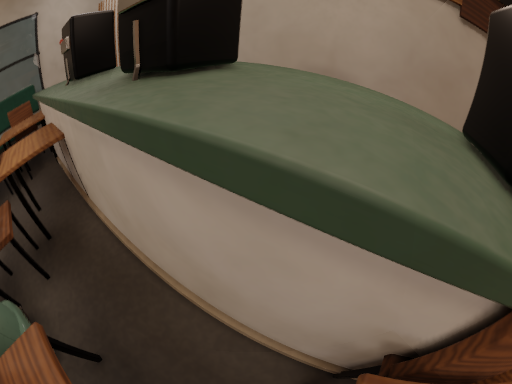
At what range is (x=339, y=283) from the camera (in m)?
0.321

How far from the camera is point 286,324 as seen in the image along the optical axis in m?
0.562

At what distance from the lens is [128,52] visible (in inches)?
19.34

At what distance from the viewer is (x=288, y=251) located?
34.0 centimetres

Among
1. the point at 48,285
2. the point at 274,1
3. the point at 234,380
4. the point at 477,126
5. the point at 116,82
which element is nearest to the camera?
the point at 477,126

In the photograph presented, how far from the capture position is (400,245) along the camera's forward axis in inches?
5.30

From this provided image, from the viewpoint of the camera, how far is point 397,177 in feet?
0.500

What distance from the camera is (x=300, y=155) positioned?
0.161 m

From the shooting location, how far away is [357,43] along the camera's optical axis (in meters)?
1.160

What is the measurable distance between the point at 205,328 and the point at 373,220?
1.032 meters

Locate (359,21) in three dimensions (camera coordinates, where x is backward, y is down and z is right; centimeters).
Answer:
(-103.8, -131.4, 79.8)

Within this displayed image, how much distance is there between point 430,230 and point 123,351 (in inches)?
48.93

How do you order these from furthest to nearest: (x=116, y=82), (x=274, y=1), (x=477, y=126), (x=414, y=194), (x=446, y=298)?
(x=274, y=1) > (x=116, y=82) > (x=477, y=126) > (x=446, y=298) > (x=414, y=194)

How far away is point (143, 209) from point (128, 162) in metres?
0.188

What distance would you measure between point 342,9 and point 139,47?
5.048ft

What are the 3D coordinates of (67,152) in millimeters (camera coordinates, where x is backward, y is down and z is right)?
(-1118, -316, -1510)

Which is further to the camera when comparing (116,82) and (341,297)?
(116,82)

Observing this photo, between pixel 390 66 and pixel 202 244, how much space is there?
5.696ft

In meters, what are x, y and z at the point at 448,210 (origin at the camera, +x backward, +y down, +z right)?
(-0.123, 0.016, 0.170)

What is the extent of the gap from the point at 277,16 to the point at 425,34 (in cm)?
124.0

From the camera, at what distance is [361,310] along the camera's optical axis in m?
0.336

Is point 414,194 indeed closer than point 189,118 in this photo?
Yes

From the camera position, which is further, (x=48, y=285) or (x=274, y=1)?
(x=274, y=1)
